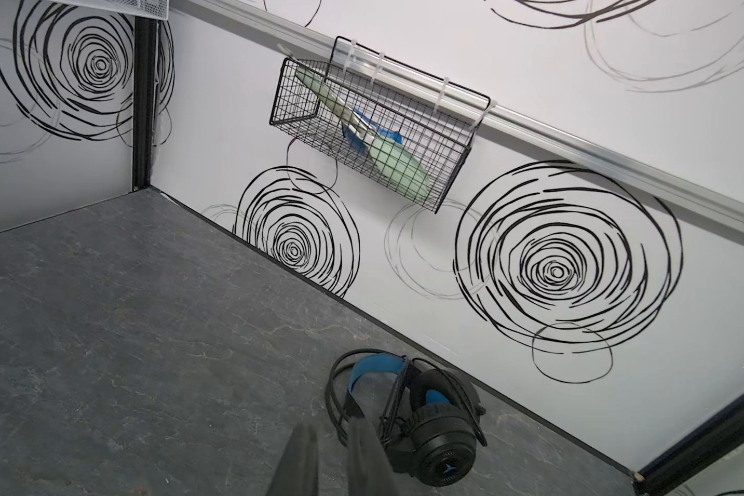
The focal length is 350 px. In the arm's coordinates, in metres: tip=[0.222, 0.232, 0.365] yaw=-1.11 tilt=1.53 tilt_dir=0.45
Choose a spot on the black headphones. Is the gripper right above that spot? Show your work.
Black headphones: at (430, 451)
Going straight down, the gripper lands: below the image
Offset right in the image ≈ 0.215 m
Offset up in the image ≈ 0.195 m
Image right, in the arm's axes = (cos(yaw), sin(yaw)) = (cos(-1.11), sin(-1.11)) = (0.445, -0.896)
Image up, in the arm's axes = (-sin(yaw), cos(yaw)) = (0.896, 0.445)
Move = offset right × image right + offset up × image up = 0.215 × (0.445, -0.896) + 0.195 × (0.896, 0.445) = (0.270, -0.106) m
New position = tip + move = (0.222, 0.232) + (0.270, -0.106) = (0.492, 0.126) m
Length of the move = √(0.270² + (-0.106)²) = 0.290 m
Lined up (within 0.02 m)? 0.290 ≥ 0.02, so no
